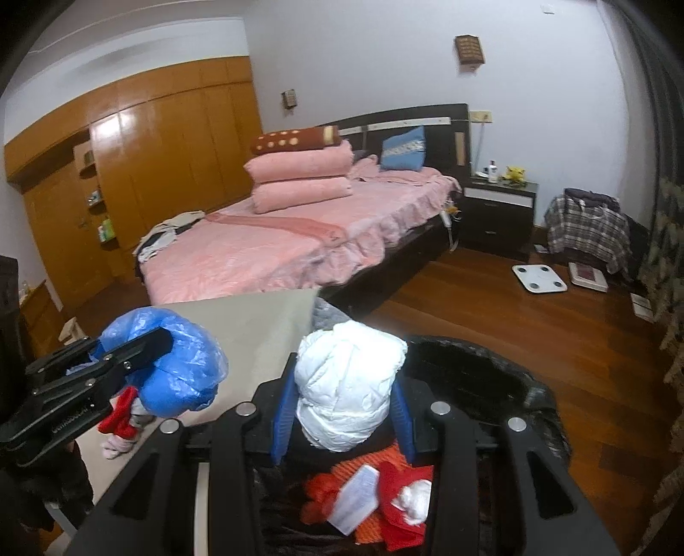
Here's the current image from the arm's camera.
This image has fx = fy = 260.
The photo places point 511,140 at a depth of 1.34m.
Comparing point 204,191 with point 274,146, the object at greater depth is point 204,191.
distance from point 194,149 to point 192,330 is roughly 3.51m
A straight line from point 511,140 to point 274,146 would be 1.60m long.
The depth of point 213,96 is 2.43m.
Comparing how far point 417,240 and point 194,149 are from the camera, the nearer is point 417,240.
Point 204,191 and point 213,96 sit about 1.37m from each other.
The distance from the camera to point 192,330 is 0.15m.
